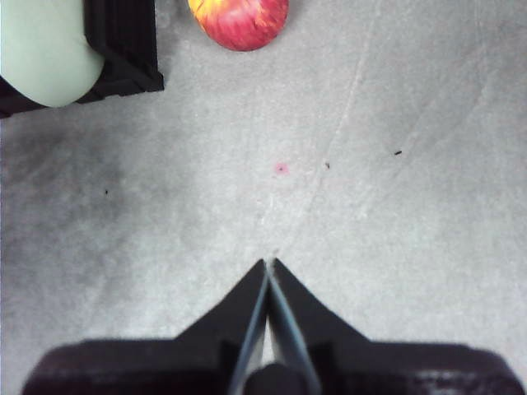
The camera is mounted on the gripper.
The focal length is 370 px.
* **the apple at (240, 19) forward separation from the jaw tips along the gripper's axis:** 6.7 inches
* **the green plate at (46, 58) forward separation from the jaw tips along the gripper's axis:** 4.7 inches
* **TCP lateral offset to the apple at (240, 19):** left 0.8 inches
